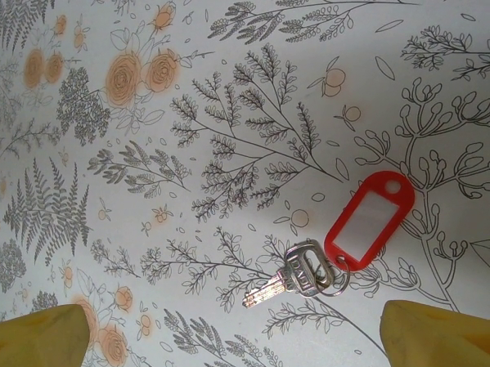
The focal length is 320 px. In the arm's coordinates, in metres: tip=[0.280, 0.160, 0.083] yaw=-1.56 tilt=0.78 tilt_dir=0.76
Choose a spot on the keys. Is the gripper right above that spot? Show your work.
Keys: at (307, 275)
Going straight down, the gripper lands at: (314, 282)
Error right in the picture ≈ -0.003 m
Error up in the picture ≈ 0.003 m
Picture right, in the arm's axes = (cos(yaw), sin(yaw)) = (cos(-1.56), sin(-1.56)) = (0.011, -1.000)
Picture up, in the arm's axes = (-sin(yaw), cos(yaw)) = (1.000, 0.011)
Move = error right * picture right + error up * picture up = -0.003 * (0.011, -1.000) + 0.003 * (1.000, 0.011) = (0.003, 0.003) m
Goal = tip + move = (0.280, 0.160) + (0.003, 0.003) = (0.283, 0.163) m
Length of the move = sqrt(0.003^2 + 0.003^2) = 0.004 m
Lined up (within 0.02 m)? 0.004 < 0.02, so yes
